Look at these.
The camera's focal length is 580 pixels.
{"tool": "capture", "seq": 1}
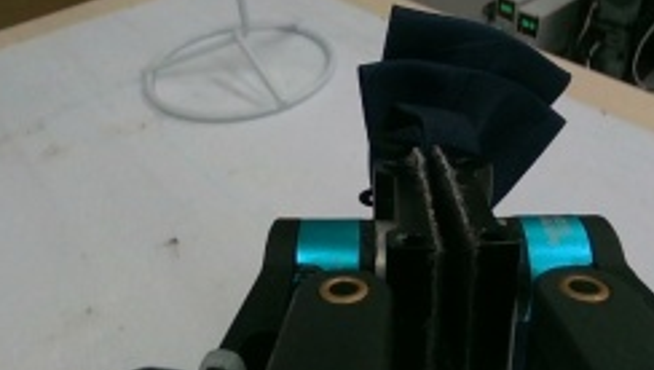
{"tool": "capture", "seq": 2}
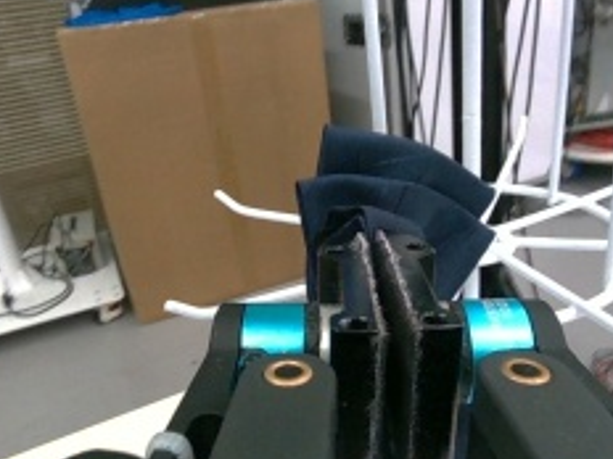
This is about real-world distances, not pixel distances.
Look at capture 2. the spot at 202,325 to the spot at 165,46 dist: 85.3 centimeters
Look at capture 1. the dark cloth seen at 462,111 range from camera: 13.6 centimeters
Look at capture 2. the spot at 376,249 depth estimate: 11.5 centimeters
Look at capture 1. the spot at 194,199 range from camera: 32.4 centimeters
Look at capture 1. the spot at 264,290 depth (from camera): 8.4 centimeters
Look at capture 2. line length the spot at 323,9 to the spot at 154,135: 92.2 centimeters
